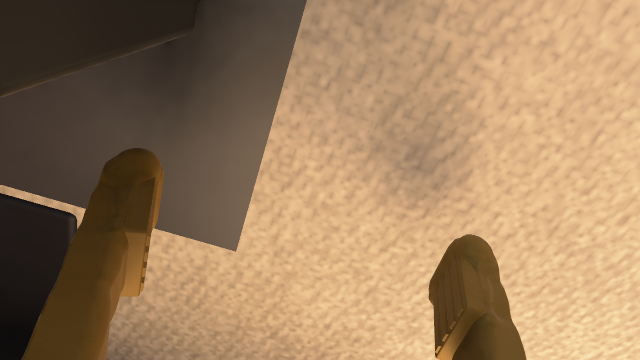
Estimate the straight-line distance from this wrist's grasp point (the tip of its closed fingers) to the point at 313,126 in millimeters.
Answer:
45

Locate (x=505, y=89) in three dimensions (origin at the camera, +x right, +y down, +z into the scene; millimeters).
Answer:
(73, -35, 146)

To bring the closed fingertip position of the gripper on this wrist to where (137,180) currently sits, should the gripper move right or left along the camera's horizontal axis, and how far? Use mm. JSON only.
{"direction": "left", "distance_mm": 48}

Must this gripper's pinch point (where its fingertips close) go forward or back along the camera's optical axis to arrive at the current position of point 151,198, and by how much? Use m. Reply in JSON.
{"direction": "back", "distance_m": 0.032}

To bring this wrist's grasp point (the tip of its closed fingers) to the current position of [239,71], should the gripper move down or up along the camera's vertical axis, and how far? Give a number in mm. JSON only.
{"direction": "up", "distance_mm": 60}

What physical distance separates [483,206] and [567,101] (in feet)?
0.178

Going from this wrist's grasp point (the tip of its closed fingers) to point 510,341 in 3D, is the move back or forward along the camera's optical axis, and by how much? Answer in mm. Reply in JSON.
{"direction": "back", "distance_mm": 39}

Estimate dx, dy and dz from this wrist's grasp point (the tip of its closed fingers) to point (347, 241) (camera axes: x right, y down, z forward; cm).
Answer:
(1.8, 1.4, 4.9)

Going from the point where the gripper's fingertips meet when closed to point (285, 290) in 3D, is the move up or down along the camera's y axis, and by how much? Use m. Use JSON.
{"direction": "down", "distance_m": 0.043}

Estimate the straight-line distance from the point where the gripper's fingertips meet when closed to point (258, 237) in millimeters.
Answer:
58

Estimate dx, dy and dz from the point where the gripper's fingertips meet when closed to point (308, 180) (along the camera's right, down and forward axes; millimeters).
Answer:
(-1, -17, 35)

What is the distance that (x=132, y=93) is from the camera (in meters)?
0.154

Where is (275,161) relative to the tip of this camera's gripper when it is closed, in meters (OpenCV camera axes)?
(-0.015, -0.025, 0.031)

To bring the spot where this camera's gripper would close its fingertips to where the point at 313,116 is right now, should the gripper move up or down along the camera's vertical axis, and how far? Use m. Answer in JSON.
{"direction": "up", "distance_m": 0.043}

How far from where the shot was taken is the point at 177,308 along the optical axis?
211 millimetres

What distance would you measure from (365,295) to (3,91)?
17.6 centimetres

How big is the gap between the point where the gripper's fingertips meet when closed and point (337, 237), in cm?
5.2

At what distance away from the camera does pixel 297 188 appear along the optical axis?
0.171 m

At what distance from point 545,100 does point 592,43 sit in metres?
0.024

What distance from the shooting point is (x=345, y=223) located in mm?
179
